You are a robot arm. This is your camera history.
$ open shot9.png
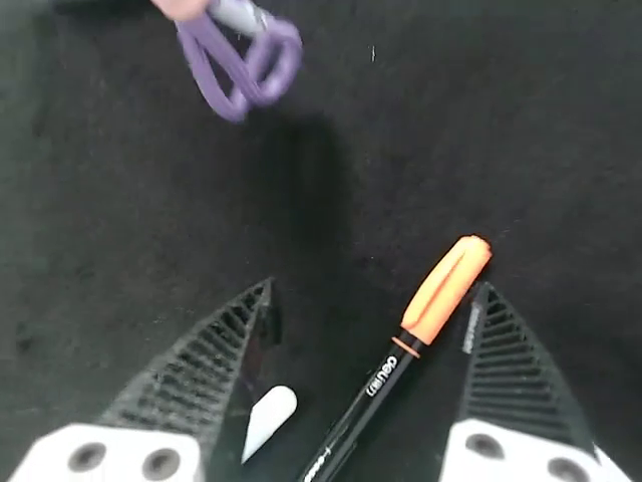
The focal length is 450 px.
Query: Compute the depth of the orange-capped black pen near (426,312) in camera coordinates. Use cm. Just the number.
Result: 15.9
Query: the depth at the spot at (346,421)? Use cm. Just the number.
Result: 15.7
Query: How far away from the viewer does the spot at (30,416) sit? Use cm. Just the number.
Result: 18.6
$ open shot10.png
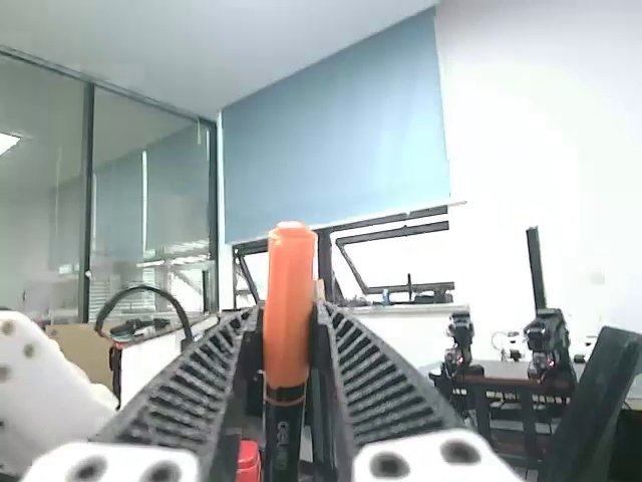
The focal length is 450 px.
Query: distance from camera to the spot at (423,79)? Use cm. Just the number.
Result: 236.5
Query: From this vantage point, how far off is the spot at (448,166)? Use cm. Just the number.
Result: 225.4
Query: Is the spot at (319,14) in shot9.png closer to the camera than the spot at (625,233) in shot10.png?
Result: Yes
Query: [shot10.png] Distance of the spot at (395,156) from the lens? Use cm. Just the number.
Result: 245.2
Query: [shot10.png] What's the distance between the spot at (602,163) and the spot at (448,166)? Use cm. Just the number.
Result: 66.0
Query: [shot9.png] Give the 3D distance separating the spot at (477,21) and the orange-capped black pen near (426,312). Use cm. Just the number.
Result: 12.8
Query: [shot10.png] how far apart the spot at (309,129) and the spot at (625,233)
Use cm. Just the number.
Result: 181.7
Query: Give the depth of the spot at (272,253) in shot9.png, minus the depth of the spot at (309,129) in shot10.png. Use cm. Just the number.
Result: -268.0
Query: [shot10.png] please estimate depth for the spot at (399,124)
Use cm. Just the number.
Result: 244.2
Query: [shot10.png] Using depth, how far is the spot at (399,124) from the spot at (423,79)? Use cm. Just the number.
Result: 25.0
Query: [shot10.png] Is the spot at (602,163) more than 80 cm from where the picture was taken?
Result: Yes
